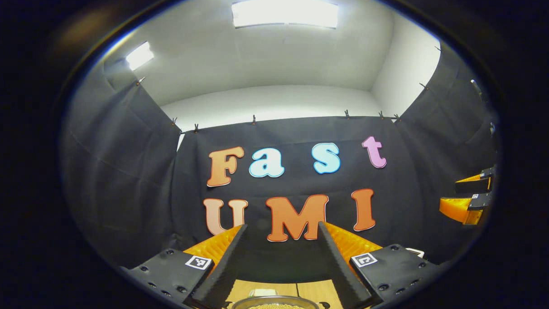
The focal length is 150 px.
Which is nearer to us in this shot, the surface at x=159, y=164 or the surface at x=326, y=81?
The surface at x=159, y=164
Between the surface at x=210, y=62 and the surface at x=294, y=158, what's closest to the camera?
The surface at x=294, y=158
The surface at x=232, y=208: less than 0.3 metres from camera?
No
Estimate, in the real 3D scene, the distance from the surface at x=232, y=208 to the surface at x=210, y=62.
2.271 metres
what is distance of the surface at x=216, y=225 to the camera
0.726 metres
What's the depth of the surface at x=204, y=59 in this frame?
1.510 metres
